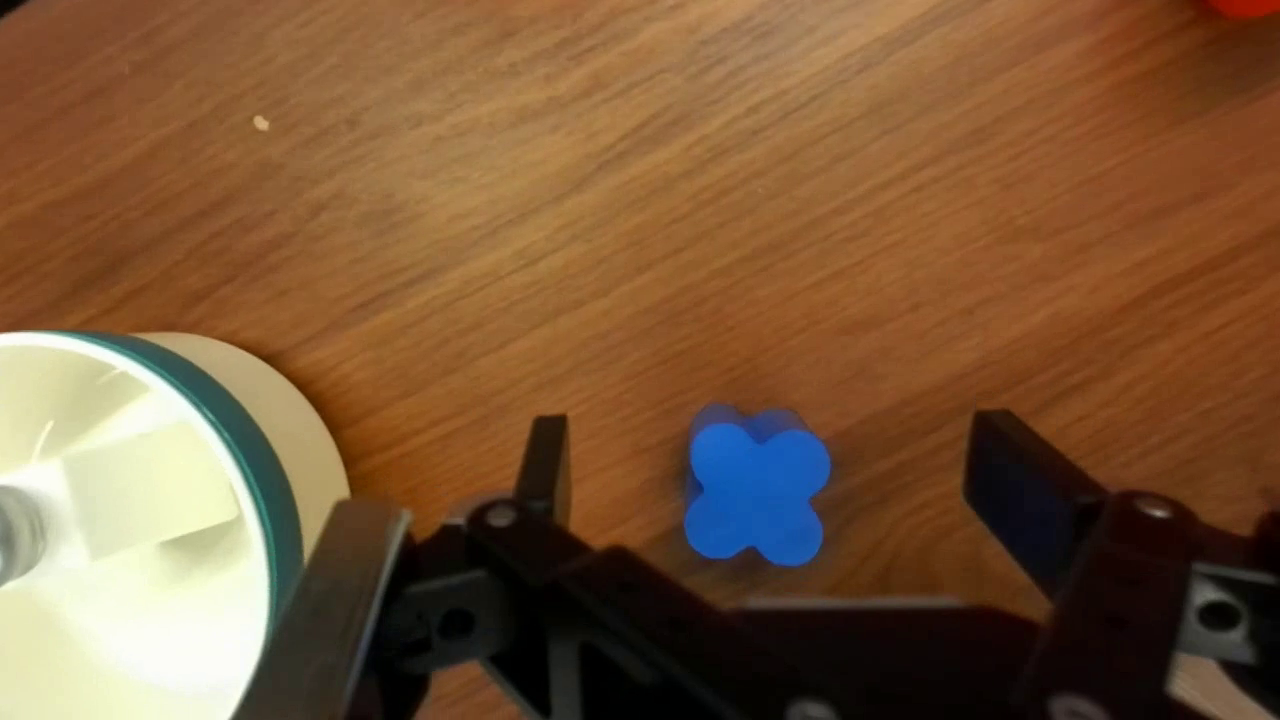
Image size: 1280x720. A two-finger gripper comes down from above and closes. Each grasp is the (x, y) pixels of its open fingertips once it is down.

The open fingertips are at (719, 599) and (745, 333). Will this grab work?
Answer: Yes

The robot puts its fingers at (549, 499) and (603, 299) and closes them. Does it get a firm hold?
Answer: No

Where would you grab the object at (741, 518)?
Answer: [[655, 458], [846, 482]]

